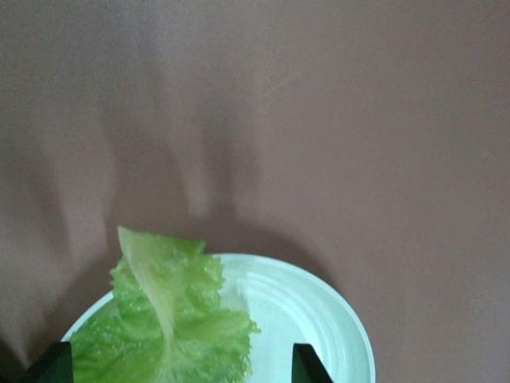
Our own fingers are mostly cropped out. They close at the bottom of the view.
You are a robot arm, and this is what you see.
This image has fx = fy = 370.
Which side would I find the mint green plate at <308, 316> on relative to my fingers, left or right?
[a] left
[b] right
b
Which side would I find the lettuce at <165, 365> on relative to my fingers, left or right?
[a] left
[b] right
a
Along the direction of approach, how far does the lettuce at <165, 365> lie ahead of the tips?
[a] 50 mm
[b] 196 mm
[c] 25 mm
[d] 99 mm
c
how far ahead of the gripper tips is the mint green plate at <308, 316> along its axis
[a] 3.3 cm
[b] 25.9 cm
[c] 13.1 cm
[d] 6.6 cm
d
